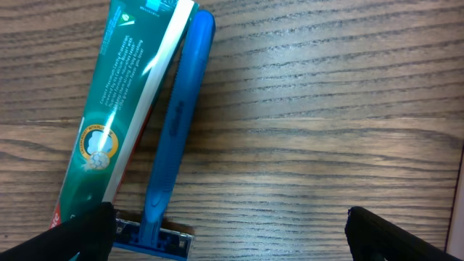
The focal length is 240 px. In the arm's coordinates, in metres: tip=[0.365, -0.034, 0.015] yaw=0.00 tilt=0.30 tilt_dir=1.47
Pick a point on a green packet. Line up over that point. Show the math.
Green packet: at (147, 22)
Where the gripper would land: (229, 191)
Gap right in the image ~ -0.034 m
Gap up in the image ~ 0.076 m
Image right, in the arm's axes = (cos(yaw), sin(yaw)) = (cos(0.00), sin(0.00)) = (1.000, 0.000)
Image up, in the arm's axes = (-sin(yaw), cos(yaw)) = (0.000, 1.000)
Move = gap right * image right + gap up * image up = -0.034 * (1.000, 0.000) + 0.076 * (0.000, 1.000) = (-0.034, 0.076) m
Goal = tip + move = (0.365, -0.034) + (-0.034, 0.076) = (0.331, 0.042) m
Distance to move = sqrt((-0.034)**2 + 0.076**2) = 0.083 m
Already lined up (within 0.02 m)? 0.083 >= 0.02, so no
